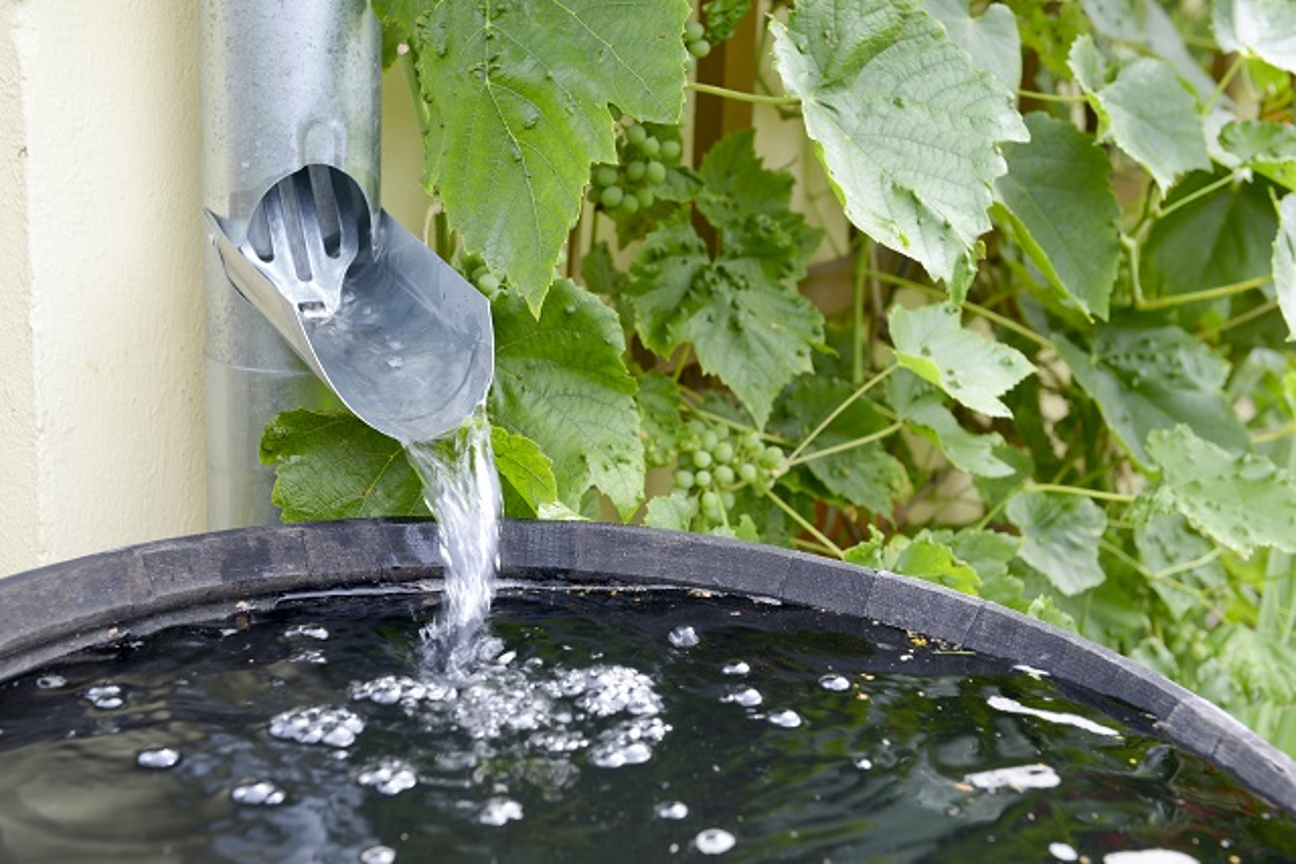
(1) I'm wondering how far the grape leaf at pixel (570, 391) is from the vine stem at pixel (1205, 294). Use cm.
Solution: approx. 56.7 centimeters
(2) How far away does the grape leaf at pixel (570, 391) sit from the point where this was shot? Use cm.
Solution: approx. 112.4 centimeters
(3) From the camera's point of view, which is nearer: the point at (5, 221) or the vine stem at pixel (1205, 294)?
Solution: the point at (5, 221)
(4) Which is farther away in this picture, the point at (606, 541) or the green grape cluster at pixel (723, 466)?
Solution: the green grape cluster at pixel (723, 466)
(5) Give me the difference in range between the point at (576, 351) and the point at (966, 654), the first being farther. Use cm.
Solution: approx. 17.2 centimeters
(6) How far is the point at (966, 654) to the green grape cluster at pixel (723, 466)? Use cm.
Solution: approx. 38.8 centimeters
